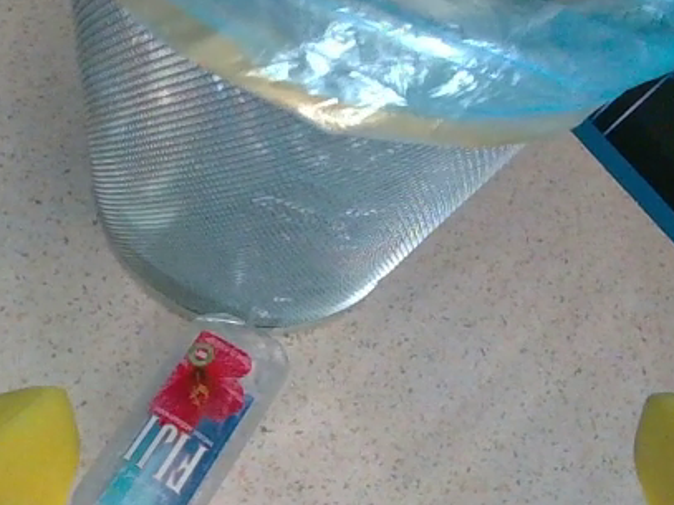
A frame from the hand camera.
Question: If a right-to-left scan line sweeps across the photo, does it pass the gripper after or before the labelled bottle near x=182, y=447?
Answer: before

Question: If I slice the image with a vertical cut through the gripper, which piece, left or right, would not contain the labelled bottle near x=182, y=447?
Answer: right

